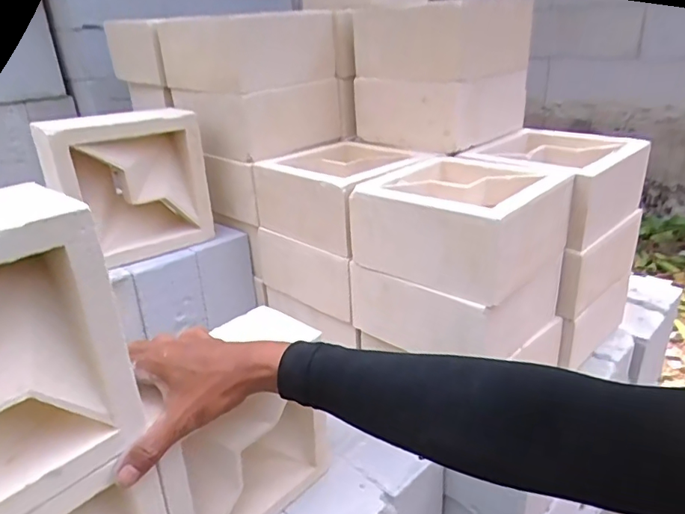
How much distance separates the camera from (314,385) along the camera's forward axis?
39.5 cm

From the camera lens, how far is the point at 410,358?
408mm

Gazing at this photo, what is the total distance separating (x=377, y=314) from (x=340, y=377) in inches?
9.78

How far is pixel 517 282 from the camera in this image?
1.879 feet

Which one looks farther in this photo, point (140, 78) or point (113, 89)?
point (113, 89)

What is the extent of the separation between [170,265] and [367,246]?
0.288 meters

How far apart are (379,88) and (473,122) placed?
31.8cm

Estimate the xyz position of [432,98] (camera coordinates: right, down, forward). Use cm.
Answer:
(11.2, -19.7, 62.9)

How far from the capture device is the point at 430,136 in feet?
2.256

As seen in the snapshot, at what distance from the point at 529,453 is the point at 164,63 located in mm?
699

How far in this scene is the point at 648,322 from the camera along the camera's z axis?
835 millimetres

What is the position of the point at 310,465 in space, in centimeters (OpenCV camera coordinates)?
(-3.7, 24.0, 58.4)

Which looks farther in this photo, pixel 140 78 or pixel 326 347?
pixel 140 78

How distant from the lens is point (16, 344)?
322mm

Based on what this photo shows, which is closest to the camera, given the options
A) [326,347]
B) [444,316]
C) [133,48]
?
[326,347]

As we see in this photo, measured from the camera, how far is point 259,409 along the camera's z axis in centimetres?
49.9

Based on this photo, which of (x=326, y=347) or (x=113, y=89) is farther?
(x=113, y=89)

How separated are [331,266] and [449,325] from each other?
171mm

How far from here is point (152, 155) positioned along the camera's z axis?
26.14 inches

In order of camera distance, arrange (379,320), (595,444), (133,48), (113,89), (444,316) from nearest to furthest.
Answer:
(595,444), (444,316), (379,320), (133,48), (113,89)

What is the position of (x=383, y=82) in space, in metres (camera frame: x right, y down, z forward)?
(0.056, -0.238, 0.691)

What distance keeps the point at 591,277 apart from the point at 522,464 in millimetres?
387

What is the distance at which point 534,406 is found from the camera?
14.33 inches
